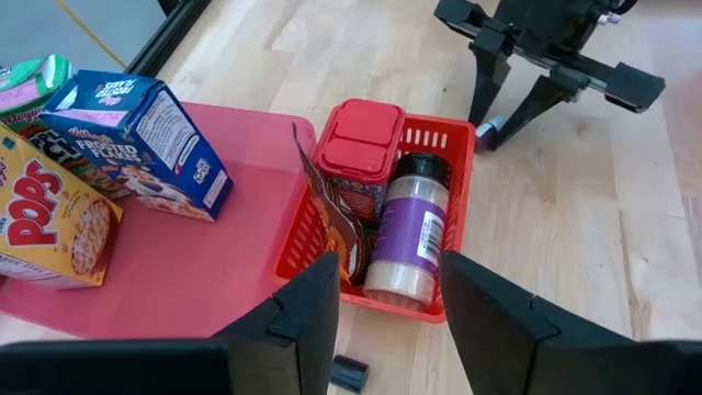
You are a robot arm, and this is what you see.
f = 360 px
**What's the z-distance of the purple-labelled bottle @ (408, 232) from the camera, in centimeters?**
23.9 cm

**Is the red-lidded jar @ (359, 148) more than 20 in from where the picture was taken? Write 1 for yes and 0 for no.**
0

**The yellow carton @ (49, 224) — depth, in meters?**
0.251 m

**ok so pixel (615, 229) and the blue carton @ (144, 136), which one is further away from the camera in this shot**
pixel (615, 229)

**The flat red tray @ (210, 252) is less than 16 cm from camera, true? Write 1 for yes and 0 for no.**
0

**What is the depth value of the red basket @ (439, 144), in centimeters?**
28.3 cm

